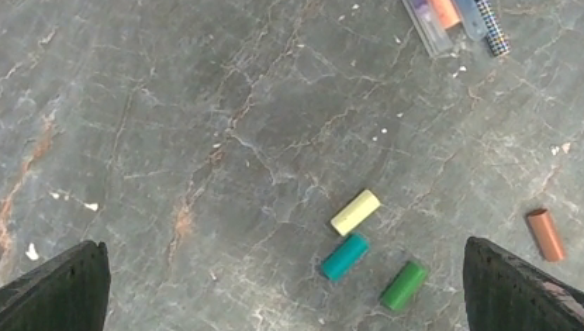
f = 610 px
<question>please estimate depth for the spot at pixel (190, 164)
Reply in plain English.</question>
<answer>The distance from the camera to the spot at pixel (190, 164) is 37.4 cm.</answer>
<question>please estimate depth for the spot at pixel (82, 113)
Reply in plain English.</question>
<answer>From the viewpoint of this photo, the spot at pixel (82, 113) is 37.6 cm away.</answer>
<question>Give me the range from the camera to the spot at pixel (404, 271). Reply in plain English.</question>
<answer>Looking through the camera, the spot at pixel (404, 271) is about 36.5 cm away.</answer>
